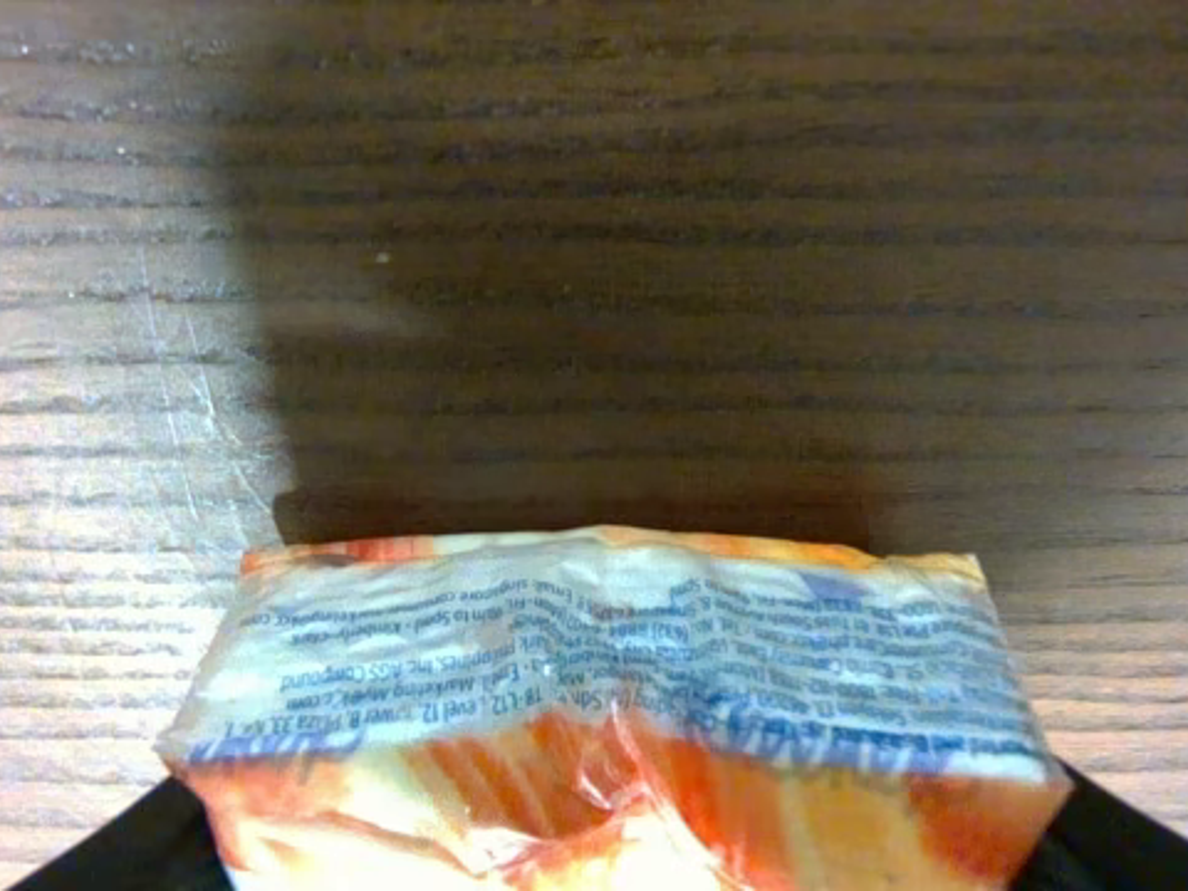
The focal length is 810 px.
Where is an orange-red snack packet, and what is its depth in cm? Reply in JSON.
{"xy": [610, 706], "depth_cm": 6.2}
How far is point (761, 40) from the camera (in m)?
0.06
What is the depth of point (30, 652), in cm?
9.3
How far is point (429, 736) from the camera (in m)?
0.06
